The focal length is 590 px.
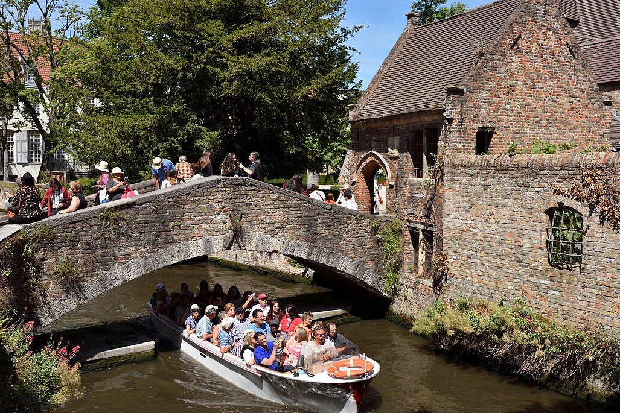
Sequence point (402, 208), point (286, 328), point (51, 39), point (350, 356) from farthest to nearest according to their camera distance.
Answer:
point (51, 39) → point (402, 208) → point (286, 328) → point (350, 356)

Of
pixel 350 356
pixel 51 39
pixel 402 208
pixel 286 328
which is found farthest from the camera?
pixel 51 39

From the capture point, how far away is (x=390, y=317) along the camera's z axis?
16733mm

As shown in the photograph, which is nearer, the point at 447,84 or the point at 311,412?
the point at 311,412

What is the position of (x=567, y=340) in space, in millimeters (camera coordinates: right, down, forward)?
(4859, 2527, 11133)

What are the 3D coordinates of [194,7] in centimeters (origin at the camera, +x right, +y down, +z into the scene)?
(-396, -685, 2028)

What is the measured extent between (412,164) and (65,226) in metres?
8.87

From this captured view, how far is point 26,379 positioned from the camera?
307 inches

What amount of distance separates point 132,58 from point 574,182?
16.8m

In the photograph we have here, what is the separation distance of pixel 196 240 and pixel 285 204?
90.5 inches

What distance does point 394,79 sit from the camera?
18252 millimetres

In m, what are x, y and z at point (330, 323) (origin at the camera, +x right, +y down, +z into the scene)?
(0.41, 2.36, 11.85)

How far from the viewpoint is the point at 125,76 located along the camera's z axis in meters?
21.1

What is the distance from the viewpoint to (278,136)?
2280 cm

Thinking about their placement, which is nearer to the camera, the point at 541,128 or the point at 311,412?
the point at 311,412

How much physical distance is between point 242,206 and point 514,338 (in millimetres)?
6402

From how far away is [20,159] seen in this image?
139 feet

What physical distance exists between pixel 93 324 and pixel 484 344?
10.4 metres

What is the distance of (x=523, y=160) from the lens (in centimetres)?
1220

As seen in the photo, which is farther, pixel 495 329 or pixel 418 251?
pixel 418 251

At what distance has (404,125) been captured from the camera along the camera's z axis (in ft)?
53.1

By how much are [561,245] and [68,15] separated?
89.9ft

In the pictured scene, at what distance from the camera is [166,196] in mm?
12484
